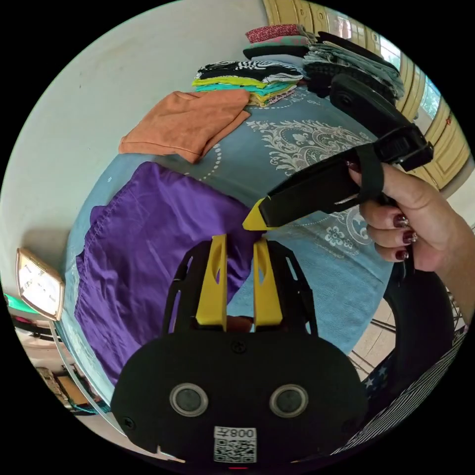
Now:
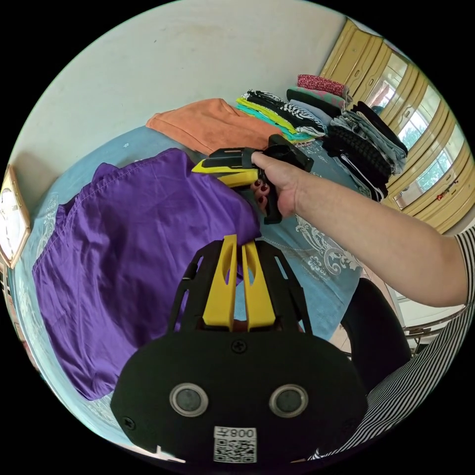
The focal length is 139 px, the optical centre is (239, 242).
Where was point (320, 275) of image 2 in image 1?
[344, 251]
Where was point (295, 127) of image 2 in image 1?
[261, 80]
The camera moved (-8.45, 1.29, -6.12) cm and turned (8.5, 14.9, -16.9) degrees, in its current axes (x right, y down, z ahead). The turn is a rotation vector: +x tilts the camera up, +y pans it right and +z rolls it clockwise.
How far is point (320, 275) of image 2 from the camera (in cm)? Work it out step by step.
Same point in image 1: (344, 251)
Lens distortion: too large to triangulate
Depth ≈ 30.2 cm
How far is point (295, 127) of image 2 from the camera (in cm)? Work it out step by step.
Same point in image 1: (261, 80)
Lens distortion: too large to triangulate
Depth ≈ 42.7 cm
